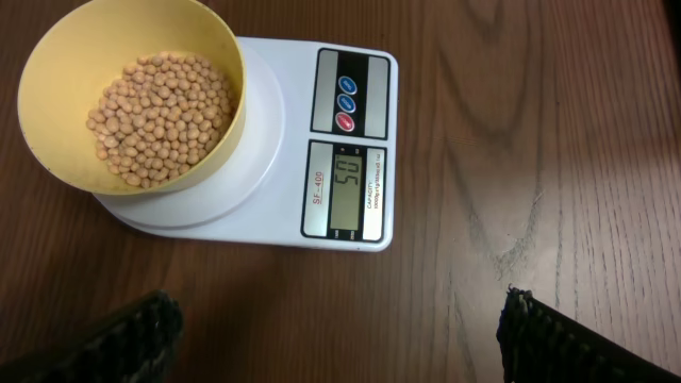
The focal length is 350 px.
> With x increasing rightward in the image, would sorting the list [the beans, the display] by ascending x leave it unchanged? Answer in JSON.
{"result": "yes"}
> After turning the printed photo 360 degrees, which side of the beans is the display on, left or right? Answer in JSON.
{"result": "right"}
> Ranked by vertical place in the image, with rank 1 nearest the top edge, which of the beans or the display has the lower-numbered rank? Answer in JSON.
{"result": "the beans"}
